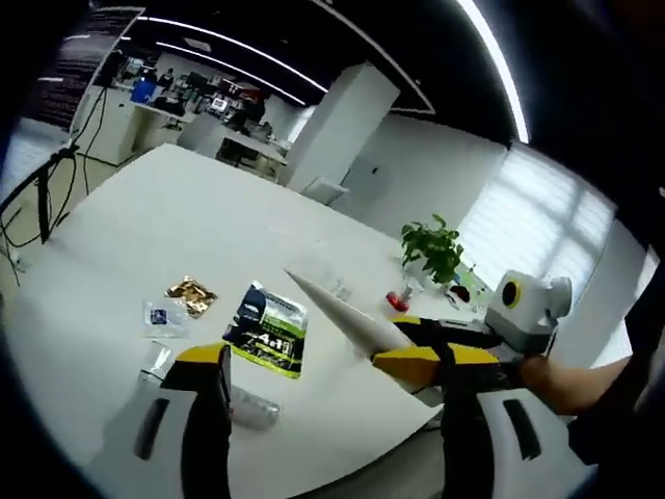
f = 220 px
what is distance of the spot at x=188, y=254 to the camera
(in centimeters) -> I'd estimate 33.4 centimeters.
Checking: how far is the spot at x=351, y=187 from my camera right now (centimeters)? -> Estimated at 385.5 centimeters.
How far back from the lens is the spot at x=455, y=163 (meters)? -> Its depth is about 2.559 meters.
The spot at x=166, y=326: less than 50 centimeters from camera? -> Yes
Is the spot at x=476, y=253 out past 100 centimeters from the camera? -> Yes
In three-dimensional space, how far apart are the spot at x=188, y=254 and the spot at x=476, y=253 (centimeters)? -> The distance is about 264.0 centimeters.
